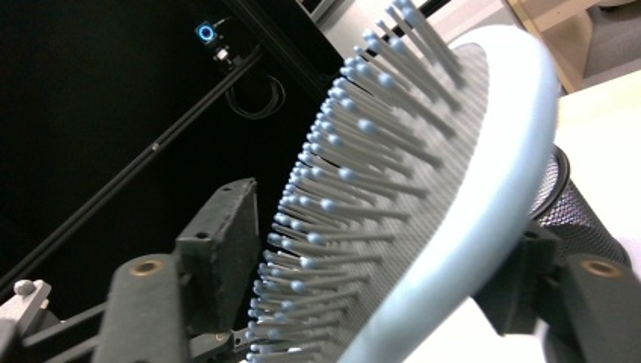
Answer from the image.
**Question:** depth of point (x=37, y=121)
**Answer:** around 109.0 cm

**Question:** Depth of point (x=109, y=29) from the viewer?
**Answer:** around 121.4 cm

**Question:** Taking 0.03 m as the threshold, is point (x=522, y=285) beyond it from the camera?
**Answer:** yes

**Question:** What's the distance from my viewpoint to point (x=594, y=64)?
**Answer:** around 136.6 cm

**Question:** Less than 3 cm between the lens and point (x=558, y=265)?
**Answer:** no

